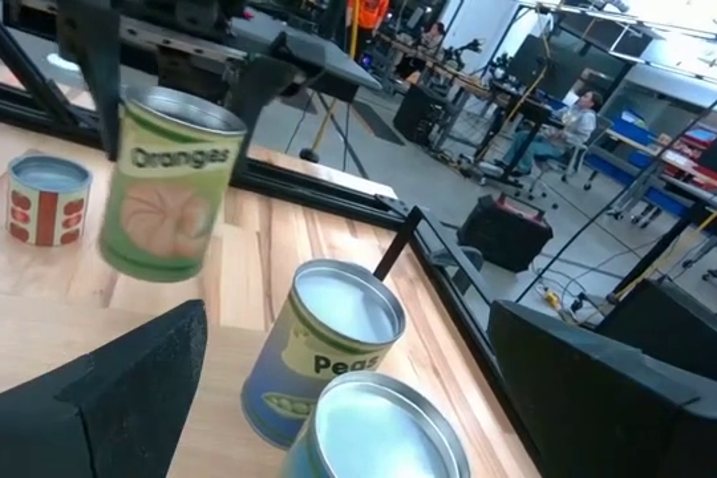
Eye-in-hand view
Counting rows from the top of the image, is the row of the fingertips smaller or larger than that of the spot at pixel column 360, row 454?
The row number is smaller for the fingertips.
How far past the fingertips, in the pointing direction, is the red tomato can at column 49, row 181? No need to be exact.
Around 27 centimeters to go.
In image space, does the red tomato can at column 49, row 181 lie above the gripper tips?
Yes.
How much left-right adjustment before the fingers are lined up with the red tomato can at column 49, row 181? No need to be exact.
My estimate is 24 centimeters to the left.
